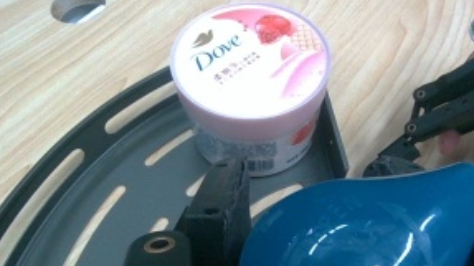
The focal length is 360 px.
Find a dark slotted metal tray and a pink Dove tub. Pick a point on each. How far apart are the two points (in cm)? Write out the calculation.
Dark slotted metal tray: pixel (104, 190), depth ≈ 24.8 cm
Pink Dove tub: pixel (250, 53), depth ≈ 21.5 cm
Difference across the image ≈ 13.3 cm
Depth difference = 24.8 - 21.5 = 3.3 cm
Straight-line distance = √(difference across the image² + depth difference²) = √(13.3² + 3.3²) = 13.7 cm
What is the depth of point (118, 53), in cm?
30.9
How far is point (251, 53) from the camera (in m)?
0.215
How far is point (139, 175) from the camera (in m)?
0.254
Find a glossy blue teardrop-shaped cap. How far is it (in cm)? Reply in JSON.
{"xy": [357, 250], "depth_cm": 7.2}
